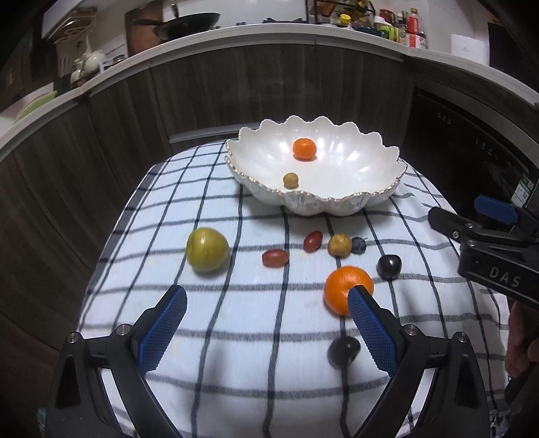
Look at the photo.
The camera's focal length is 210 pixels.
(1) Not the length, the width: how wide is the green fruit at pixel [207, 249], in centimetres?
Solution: 4.8
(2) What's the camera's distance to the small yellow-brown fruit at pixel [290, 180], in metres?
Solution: 0.302
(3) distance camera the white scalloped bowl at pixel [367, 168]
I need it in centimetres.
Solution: 32.8
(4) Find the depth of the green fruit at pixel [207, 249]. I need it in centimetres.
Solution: 20.0
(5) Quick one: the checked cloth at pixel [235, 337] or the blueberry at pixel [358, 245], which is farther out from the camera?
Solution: blueberry
